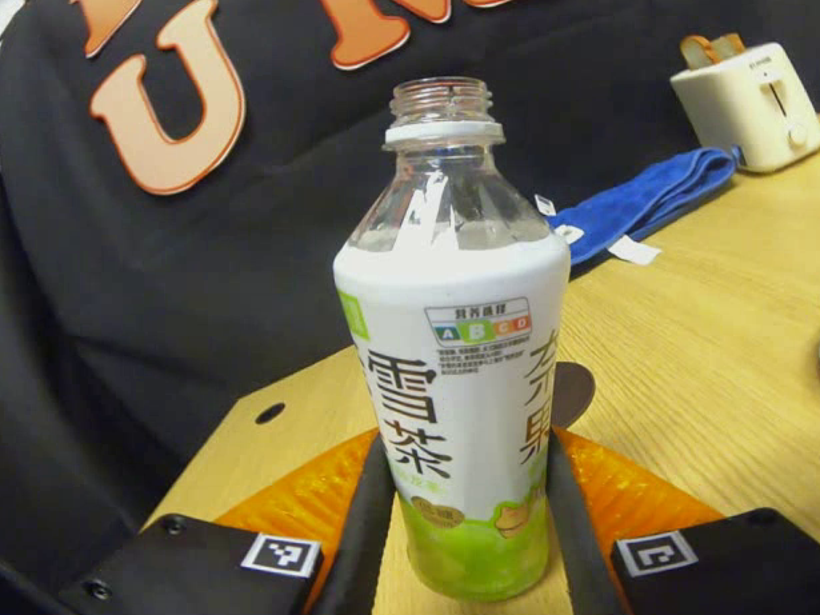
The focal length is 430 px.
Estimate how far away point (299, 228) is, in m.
0.586
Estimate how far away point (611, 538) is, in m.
0.073
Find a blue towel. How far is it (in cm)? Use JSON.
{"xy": [603, 218], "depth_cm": 54.3}
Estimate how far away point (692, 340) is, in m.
0.283
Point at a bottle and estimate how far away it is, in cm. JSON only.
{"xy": [455, 262], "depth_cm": 8.6}
